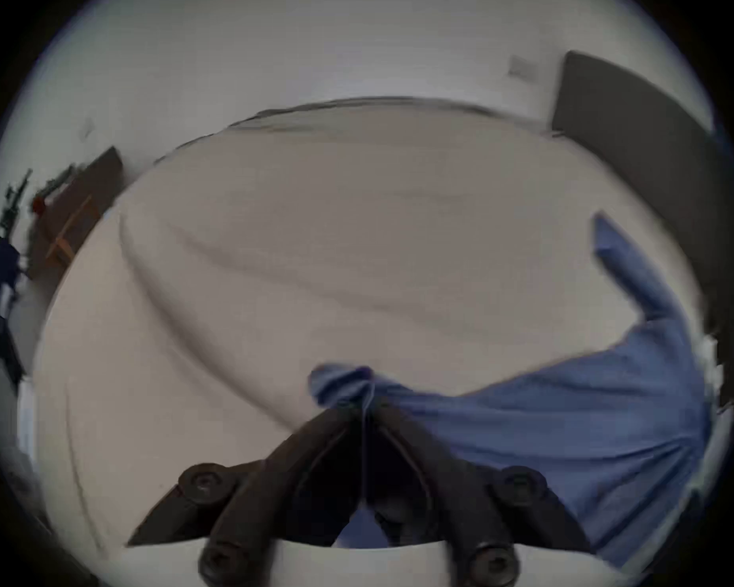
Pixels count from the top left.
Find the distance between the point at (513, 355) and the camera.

Approx. 0.121 m.

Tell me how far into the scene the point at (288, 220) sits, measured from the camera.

Approx. 0.206 m.

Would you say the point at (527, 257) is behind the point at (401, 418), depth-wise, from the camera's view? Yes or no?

Yes.

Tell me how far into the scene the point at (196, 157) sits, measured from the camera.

Approx. 0.462 m.

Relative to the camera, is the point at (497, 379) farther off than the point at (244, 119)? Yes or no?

No.

